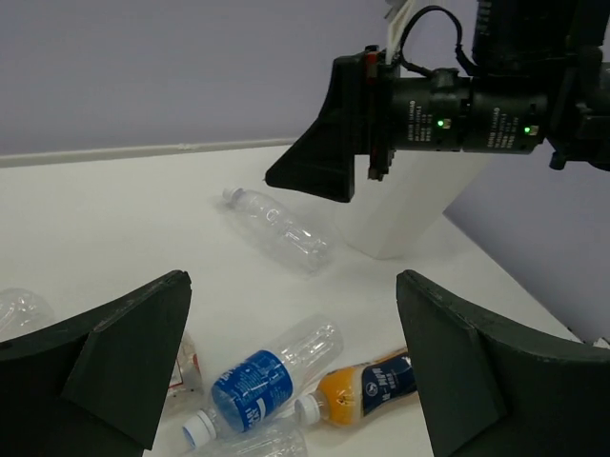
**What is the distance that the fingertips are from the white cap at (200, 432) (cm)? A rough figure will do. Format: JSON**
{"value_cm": 30}

